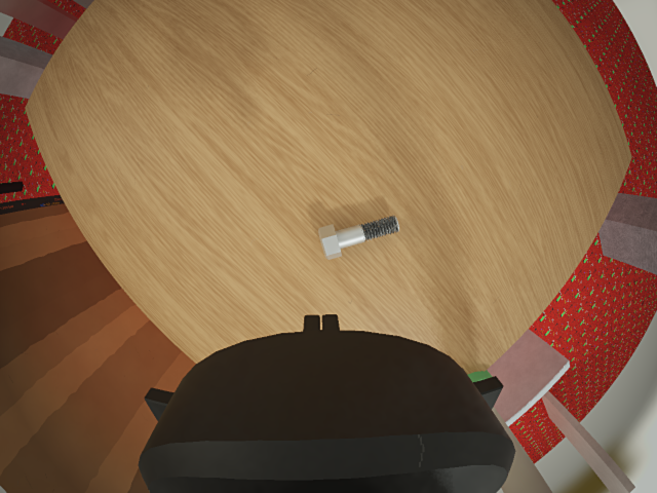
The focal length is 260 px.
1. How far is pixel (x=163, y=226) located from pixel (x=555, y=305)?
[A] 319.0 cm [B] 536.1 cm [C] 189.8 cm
C
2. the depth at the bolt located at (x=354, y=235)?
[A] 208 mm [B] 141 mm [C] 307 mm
A
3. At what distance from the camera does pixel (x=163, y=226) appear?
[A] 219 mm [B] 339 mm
A
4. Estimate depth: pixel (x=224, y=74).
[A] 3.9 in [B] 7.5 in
B
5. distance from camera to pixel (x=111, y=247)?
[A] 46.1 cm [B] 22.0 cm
B
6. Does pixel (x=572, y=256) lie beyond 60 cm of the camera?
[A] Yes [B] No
B
